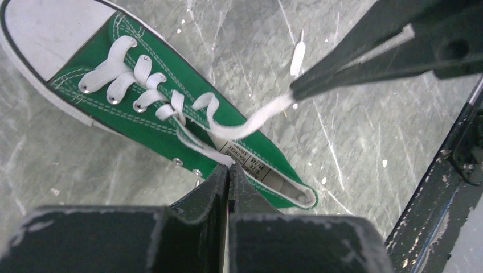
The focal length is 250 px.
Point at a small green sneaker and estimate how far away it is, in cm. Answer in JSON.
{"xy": [105, 67], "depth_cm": 16.3}
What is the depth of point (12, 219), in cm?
18.0
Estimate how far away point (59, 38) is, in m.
0.160
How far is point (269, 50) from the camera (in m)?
0.271
